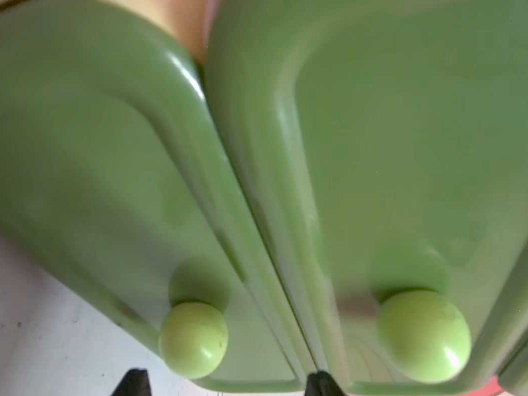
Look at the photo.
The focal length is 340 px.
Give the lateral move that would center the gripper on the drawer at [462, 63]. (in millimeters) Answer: Right by 32 millimeters.
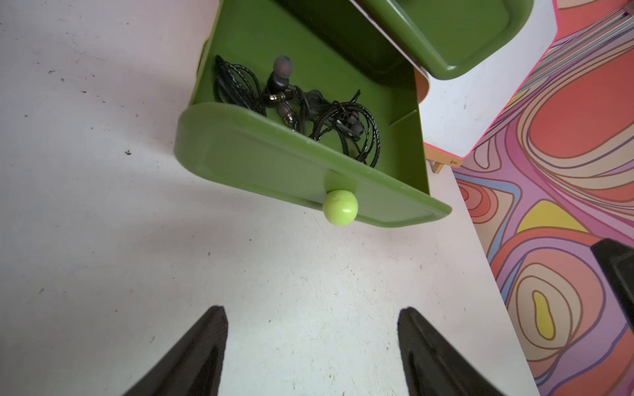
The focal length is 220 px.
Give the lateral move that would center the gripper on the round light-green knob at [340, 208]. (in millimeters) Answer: Right by 14 millimeters.
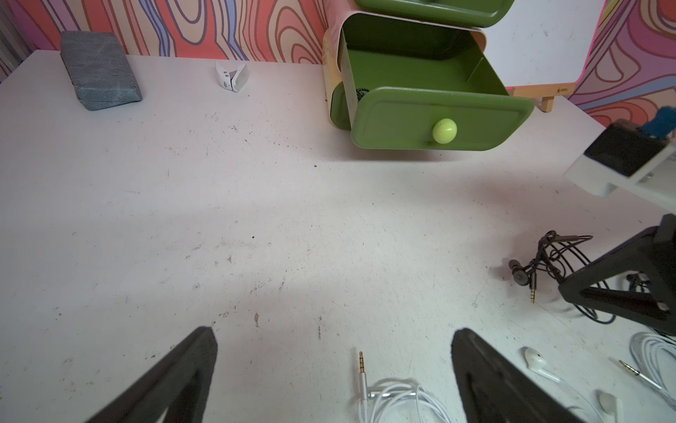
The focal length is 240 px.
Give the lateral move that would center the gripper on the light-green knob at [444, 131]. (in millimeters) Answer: Right by 110 millimeters.
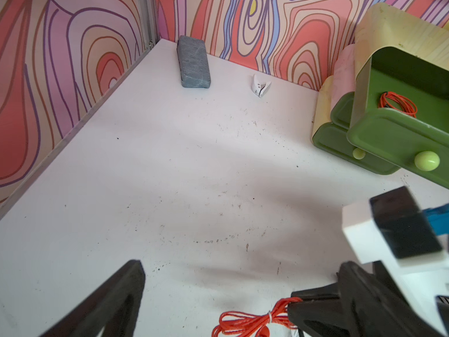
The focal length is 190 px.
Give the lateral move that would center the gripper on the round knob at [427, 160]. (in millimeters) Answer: Right by 225 millimeters.
